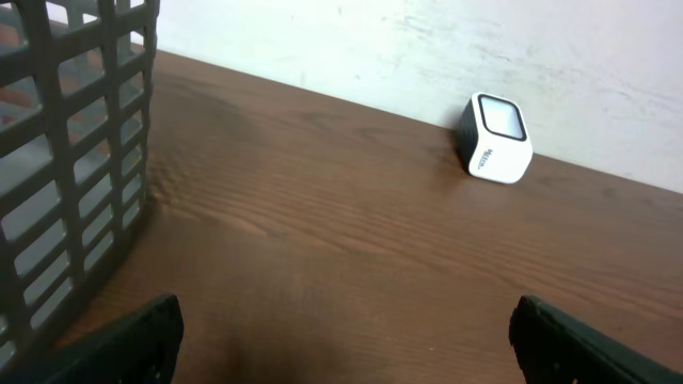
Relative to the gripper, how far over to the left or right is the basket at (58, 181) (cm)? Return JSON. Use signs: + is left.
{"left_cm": 11.8}

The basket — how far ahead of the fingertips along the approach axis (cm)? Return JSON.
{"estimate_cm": 5.9}

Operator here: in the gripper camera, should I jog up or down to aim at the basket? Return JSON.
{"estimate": "up"}

